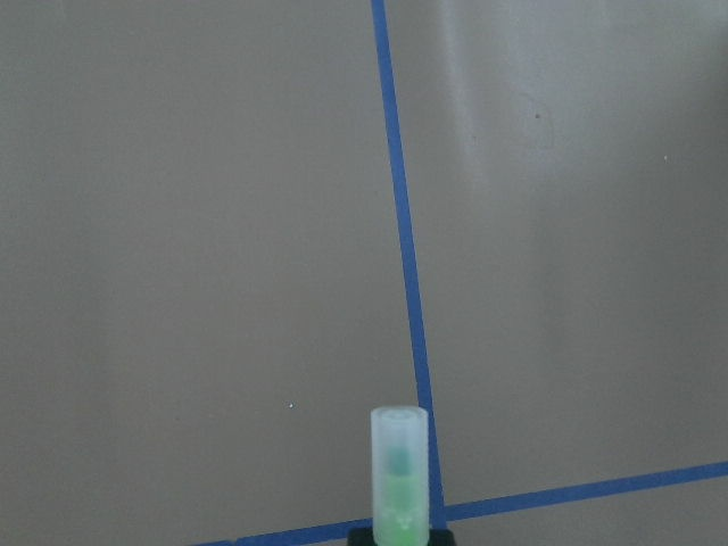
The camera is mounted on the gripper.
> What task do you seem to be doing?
Holding or picking up a small cylinder
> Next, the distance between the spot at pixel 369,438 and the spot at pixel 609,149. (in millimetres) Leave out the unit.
298
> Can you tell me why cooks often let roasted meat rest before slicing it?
Resting helps the meat keep more of its juices when it is cut.
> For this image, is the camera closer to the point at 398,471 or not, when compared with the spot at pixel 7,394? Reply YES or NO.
YES
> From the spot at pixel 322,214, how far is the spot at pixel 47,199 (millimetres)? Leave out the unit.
184
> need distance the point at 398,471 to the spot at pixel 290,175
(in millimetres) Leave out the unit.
275
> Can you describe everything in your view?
I see a plain grey-brown surface marked with thin blue lines, one running down the view and another crossing near the bottom. Near the bottom there is a pale, translucent cylinder with a green tint, and dark tips that look like part of my gripper are just visible at the bottom edge beside it. A few small specks are scattered on the surface.
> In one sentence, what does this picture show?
It shows a pale, green-tinted cylindrical object at my gripper, above a grey-brown surface with blue lines.
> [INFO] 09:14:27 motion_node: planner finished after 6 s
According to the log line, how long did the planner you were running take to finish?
6 s
